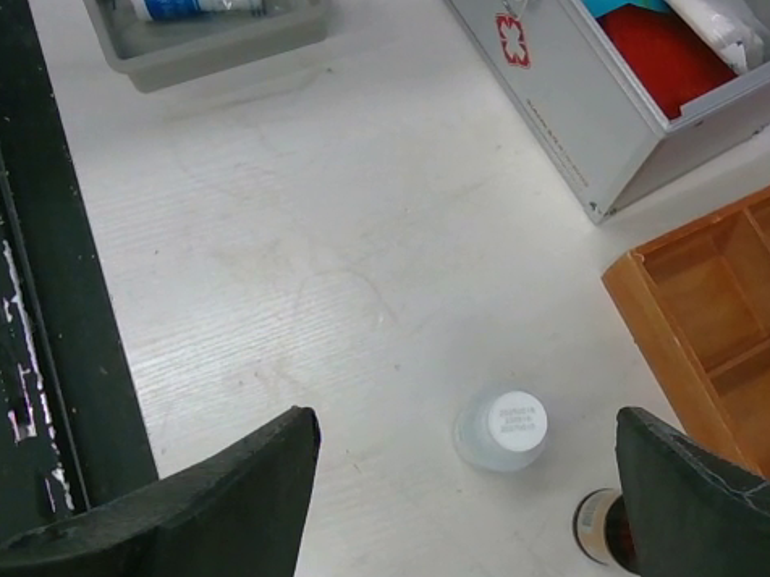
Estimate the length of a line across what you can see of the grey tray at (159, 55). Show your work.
True size ≈ 14.1 cm
Edges: (93, 25), (325, 25)
Size in pixels = 325 - 93 = 232 px
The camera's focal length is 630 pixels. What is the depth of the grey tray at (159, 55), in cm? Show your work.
Depth = focal length * true size / size in pixels = 630 * 14.1 / 232 = 38.3 cm
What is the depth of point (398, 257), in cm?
40.9
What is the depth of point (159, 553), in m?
0.074
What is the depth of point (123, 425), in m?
0.370
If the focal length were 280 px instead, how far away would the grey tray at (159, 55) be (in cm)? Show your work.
Depth = focal length * true size / size in pixels = 280 * 14.1 / 232 = 17.0 cm
